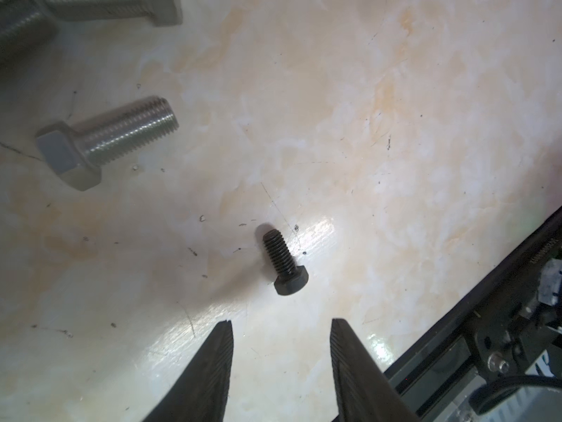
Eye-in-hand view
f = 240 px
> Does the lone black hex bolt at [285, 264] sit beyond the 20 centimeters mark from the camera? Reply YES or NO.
NO
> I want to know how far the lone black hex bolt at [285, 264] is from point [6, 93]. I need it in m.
0.146 meters
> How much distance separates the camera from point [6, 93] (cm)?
9.7 centimeters
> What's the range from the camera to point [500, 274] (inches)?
7.9 inches
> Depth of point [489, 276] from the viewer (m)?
0.198 meters
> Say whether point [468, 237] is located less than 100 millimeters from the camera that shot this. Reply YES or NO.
NO
